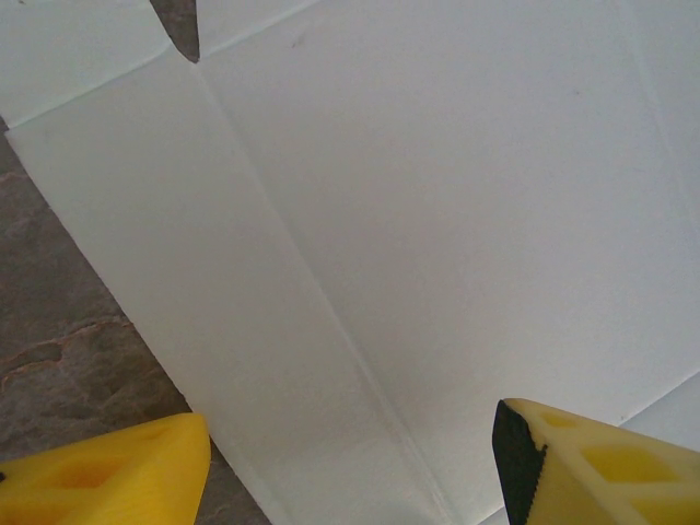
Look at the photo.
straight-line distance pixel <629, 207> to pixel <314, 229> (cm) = 9.5
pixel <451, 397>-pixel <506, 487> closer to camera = pixel <506, 487>
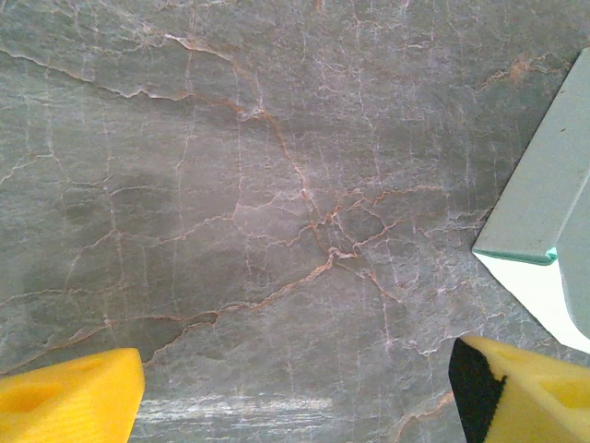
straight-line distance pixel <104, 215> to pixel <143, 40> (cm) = 6.1
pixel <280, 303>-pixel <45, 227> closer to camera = pixel <45, 227>
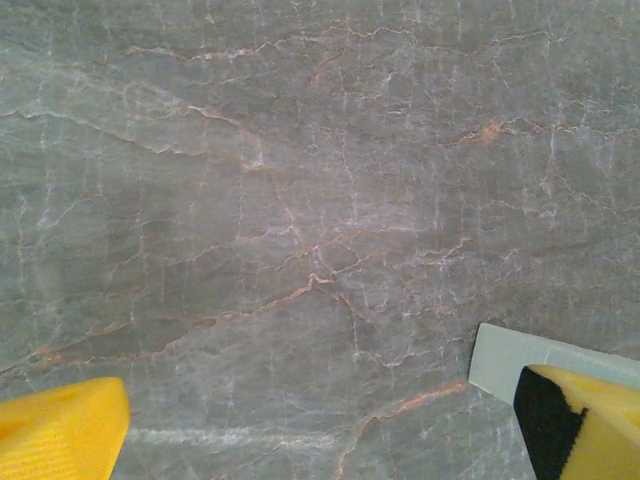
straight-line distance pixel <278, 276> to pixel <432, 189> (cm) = 10.9
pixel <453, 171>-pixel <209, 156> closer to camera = pixel <209, 156>
